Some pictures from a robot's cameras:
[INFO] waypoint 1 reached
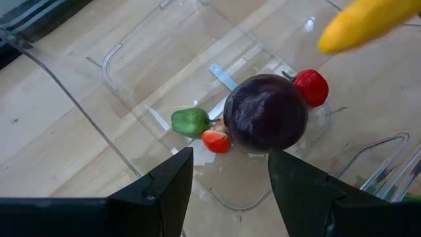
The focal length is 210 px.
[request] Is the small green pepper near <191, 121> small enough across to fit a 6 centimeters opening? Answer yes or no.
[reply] yes
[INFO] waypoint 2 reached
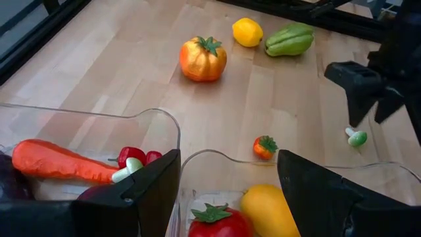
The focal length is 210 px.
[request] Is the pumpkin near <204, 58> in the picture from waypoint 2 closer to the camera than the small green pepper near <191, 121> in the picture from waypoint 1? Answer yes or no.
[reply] no
